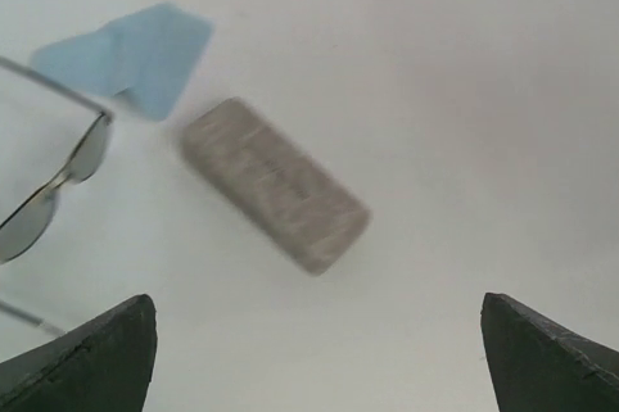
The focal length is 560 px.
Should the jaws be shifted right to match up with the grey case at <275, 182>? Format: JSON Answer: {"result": false}
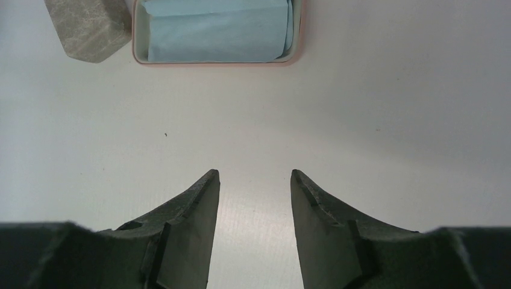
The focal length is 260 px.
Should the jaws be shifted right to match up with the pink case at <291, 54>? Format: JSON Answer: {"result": true}
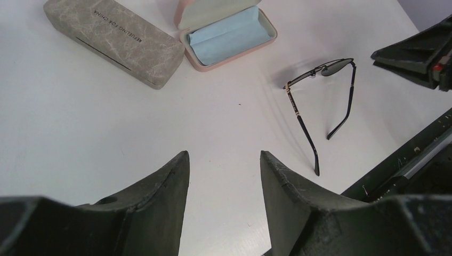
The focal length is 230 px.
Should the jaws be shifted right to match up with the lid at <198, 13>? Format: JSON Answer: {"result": false}
